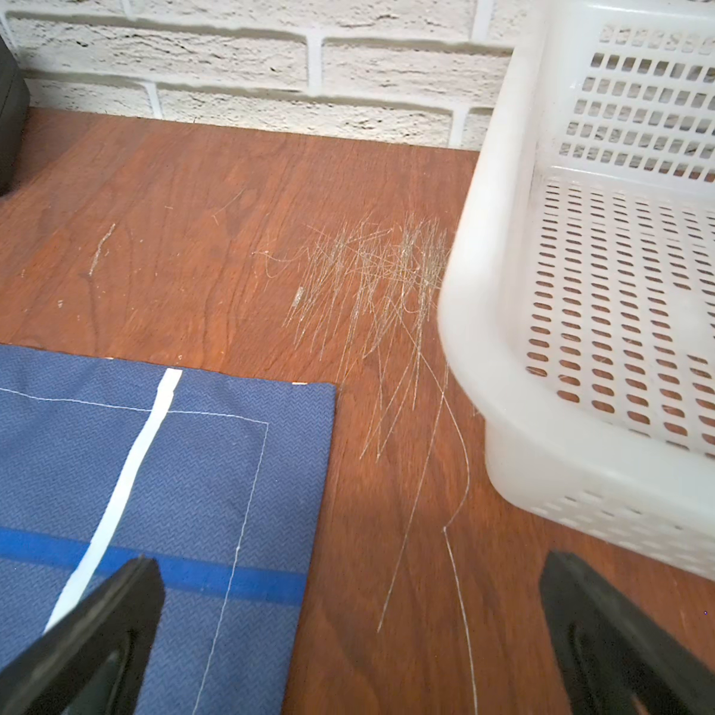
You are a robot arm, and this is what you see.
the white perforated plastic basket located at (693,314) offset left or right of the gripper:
Right by 19.3 centimetres
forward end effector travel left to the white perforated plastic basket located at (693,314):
15.8 centimetres
